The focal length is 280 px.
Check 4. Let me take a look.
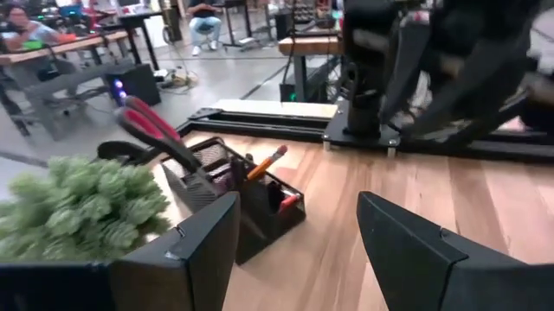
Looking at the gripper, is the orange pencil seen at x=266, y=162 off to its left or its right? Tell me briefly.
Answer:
Left, no doubt.
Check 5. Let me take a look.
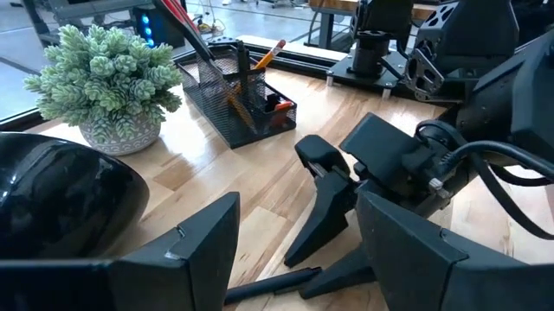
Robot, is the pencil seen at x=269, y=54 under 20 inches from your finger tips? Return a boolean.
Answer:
True
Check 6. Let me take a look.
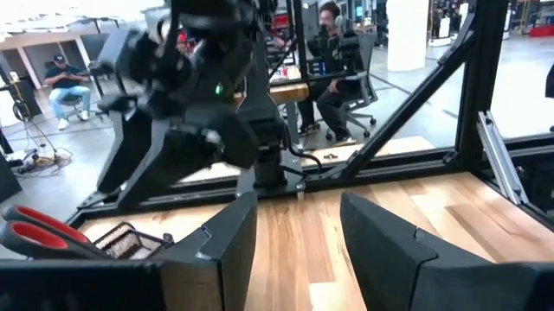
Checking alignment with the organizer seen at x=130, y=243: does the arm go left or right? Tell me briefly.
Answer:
Left, no doubt.
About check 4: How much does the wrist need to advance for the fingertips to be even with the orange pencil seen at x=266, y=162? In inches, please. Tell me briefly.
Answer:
I'd say 6.0 inches.
